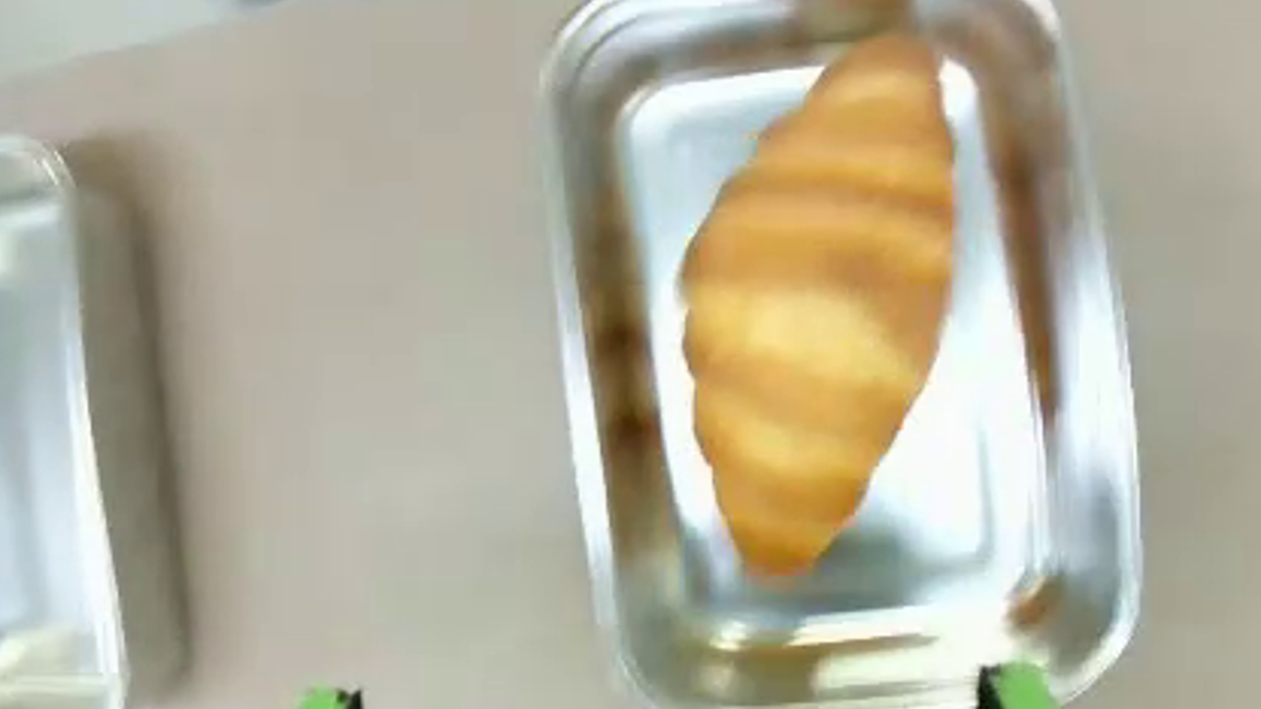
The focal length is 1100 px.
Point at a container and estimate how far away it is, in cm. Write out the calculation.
Location: (1068, 534)
Edges: (560, 370), (1124, 308)
Span in the image = √((1124 - 560)² + (370 - 308)²) = 567 px
Physical span ≈ 13.1 cm
Depth = focal length · physical span / span in the image = 1100 · 13.1 / 567 = 25.4 cm
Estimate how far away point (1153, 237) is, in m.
0.285
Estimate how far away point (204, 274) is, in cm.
32.2
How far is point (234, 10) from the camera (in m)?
1.242
